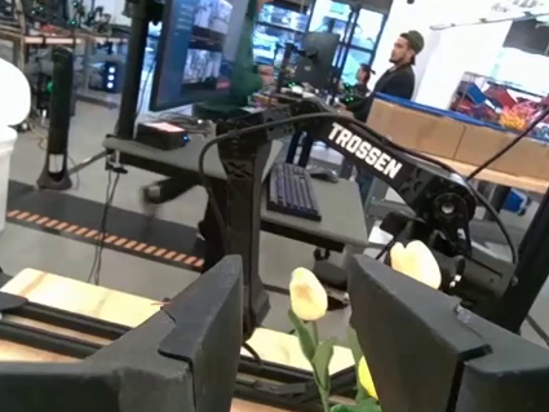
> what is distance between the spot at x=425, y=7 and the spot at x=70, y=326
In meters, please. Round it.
5.03 metres
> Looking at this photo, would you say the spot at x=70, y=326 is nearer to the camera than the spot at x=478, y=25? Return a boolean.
True
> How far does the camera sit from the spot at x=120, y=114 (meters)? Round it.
1.17 metres
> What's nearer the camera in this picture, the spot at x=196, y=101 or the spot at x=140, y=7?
The spot at x=140, y=7
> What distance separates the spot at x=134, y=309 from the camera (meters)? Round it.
0.73 metres
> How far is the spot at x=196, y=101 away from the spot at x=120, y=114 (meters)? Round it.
0.26 metres
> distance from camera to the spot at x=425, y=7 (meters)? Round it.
4.62 metres
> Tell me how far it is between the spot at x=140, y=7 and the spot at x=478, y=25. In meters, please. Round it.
4.46 metres
